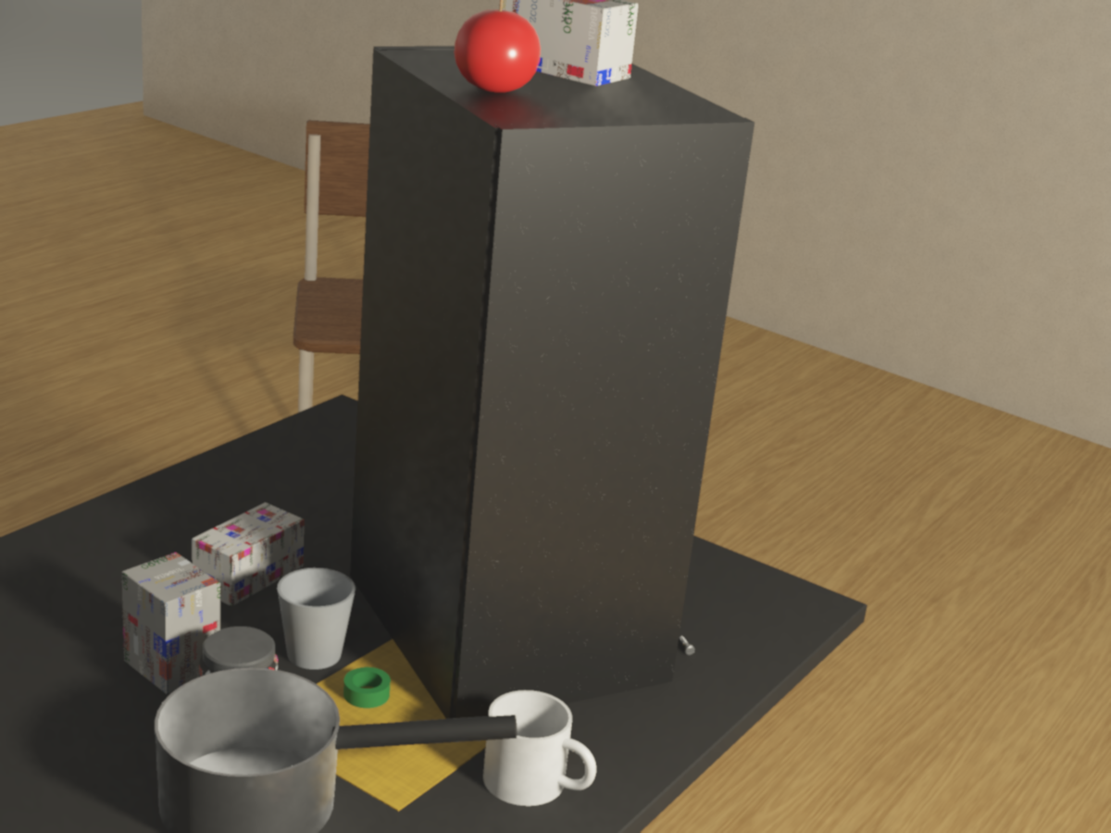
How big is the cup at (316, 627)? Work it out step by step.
Actual size ≈ 11.1 cm
Edges: (316, 568), (316, 668)
Size in the image = 668 - 568 = 100 px
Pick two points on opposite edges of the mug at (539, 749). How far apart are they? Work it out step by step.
Actual size ≈ 11.0 cm
Edges: (539, 692), (539, 803)
Size in the image = 803 - 692 = 111 px
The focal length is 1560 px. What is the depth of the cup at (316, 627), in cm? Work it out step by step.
Depth = focal length × actual size / size in the image = 1560 × 11.1 / 100 = 173.2 cm
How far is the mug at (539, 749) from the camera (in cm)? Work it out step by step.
Depth = focal length × actual size / size in the image = 1560 × 11.0 / 111 = 154.6 cm
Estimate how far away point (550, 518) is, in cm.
157.7
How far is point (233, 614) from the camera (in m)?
1.796
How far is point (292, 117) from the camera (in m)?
6.216
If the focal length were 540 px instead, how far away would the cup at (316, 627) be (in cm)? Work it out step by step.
Depth = focal length × actual size / size in the image = 540 × 11.1 / 100 = 59.9 cm
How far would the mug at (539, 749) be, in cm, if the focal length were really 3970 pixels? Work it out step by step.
Depth = focal length × actual size / size in the image = 3970 × 11.0 / 111 = 393.4 cm
